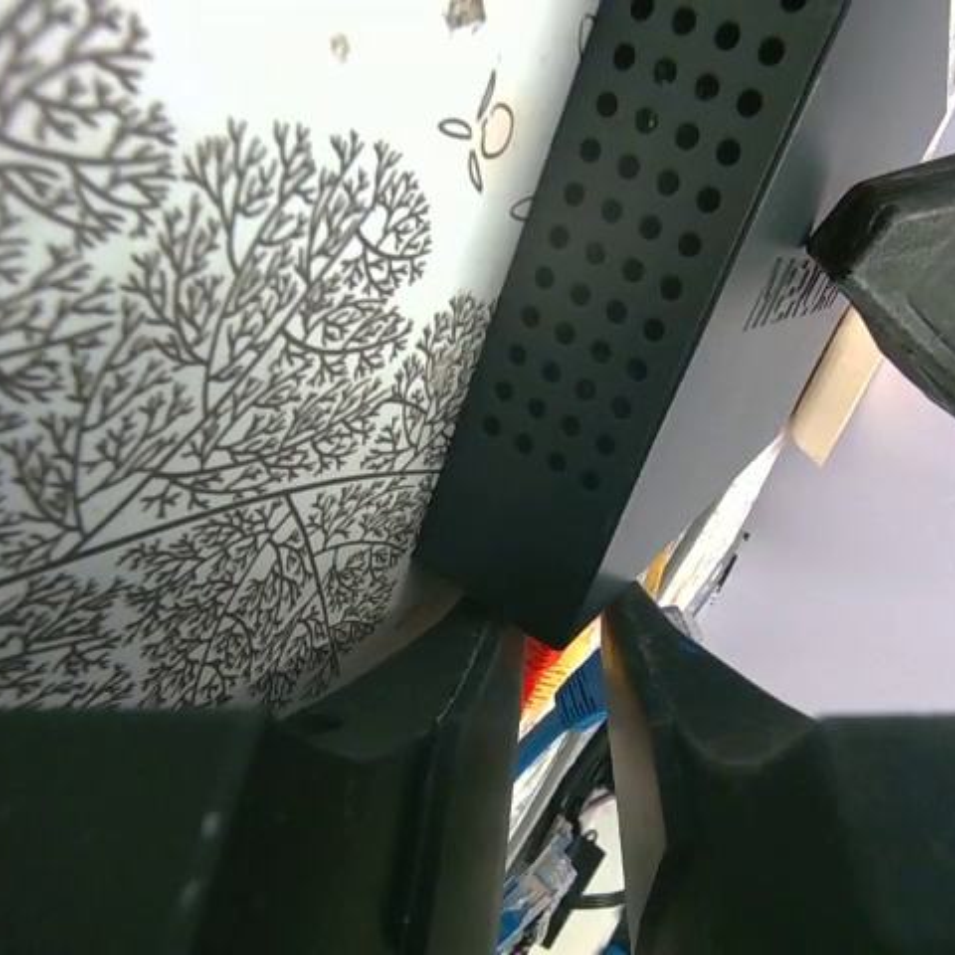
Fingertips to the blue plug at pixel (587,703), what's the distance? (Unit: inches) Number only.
2.4

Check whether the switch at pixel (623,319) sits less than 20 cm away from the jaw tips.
Yes

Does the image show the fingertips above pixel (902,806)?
Yes

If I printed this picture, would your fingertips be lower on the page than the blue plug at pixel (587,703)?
No

